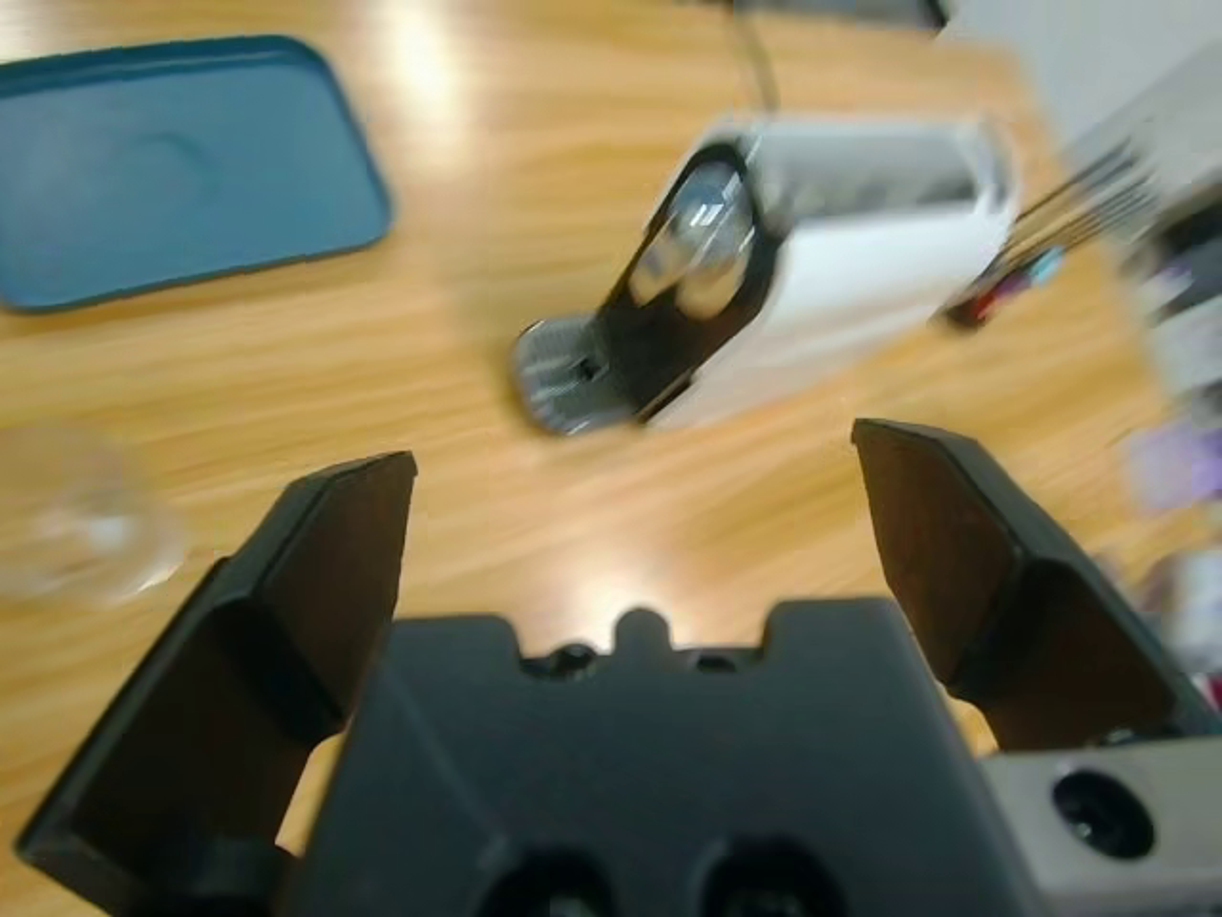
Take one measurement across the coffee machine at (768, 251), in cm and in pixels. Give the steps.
Real size ≈ 33.5 cm
Endpoints: (517, 385), (992, 132)
Size in pixels = sqrt((992 - 517)^2 + (385 - 132)^2) = 538 px
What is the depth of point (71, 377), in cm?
31.2
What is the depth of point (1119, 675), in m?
0.063
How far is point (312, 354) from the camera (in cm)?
36.7
